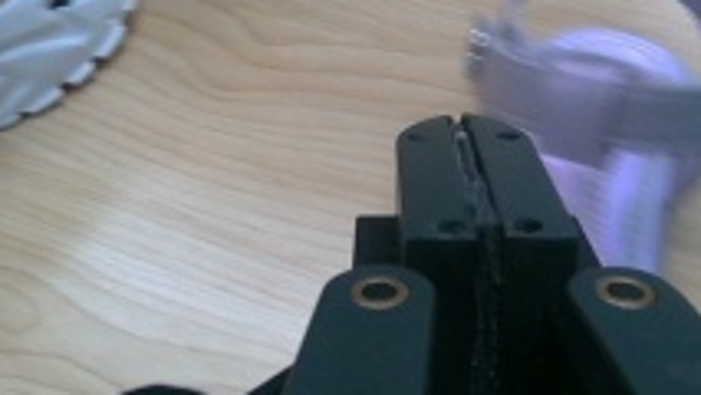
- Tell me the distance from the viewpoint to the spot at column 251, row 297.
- around 20.4 centimeters
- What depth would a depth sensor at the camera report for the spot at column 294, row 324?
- around 19.7 centimeters
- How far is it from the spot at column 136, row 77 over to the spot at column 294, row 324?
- around 11.9 centimeters
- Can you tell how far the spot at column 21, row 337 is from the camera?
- around 20.8 centimeters
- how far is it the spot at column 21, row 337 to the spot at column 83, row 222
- around 3.8 centimeters
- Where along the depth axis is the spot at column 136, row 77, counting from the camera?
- around 26.2 centimeters
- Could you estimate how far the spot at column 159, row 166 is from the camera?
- around 23.6 centimeters
